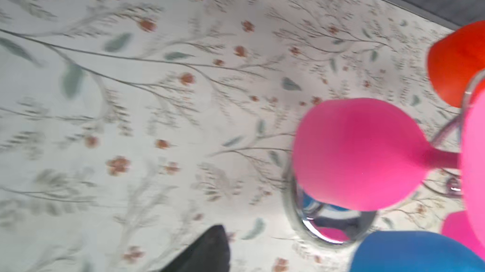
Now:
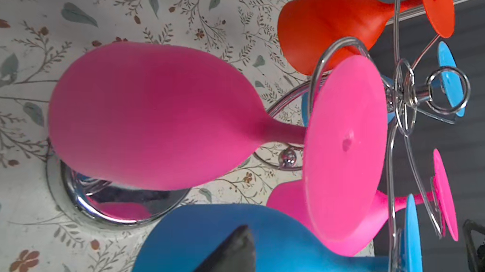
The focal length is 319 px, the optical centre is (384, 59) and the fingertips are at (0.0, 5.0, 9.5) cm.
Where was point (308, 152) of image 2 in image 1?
[466, 176]
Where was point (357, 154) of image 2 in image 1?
out of view
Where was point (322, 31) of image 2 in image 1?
[466, 64]
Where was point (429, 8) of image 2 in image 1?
out of view
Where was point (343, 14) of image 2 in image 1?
[483, 45]
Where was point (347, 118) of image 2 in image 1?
out of view
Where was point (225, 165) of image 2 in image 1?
[403, 189]
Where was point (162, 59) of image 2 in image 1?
[349, 108]
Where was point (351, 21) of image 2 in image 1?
out of view
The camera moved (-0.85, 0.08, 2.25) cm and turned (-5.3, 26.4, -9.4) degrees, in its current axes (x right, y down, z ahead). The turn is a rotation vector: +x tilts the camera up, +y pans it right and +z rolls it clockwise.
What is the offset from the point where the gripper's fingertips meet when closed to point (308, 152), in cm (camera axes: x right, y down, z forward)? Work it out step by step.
In image 1: (466, 176)
Lens distortion: small, but non-square pixels can throw off triangulation
Depth ~ 11.5 cm
Right of the camera ~ -2.7 cm
Down from the camera ~ 3.2 cm
Offset = (right, down, depth) - fingertips = (-2.7, 3.2, 11.5) - (0.0, 5.0, 9.5) = (-2.7, -1.8, 2.0) cm
If I closed now, would that point be between the fingertips? no
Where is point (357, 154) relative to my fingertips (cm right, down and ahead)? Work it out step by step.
In image 1: out of view, so can't triangulate
Depth ~ 14.9 cm
Right of the camera ~ -1.3 cm
Down from the camera ~ 4.2 cm
Offset = (right, down, depth) - fingertips = (-1.3, 4.2, 14.9) - (0.0, 5.0, 9.5) = (-1.3, -0.8, 5.4) cm
If I closed now, would that point be between the fingertips? no
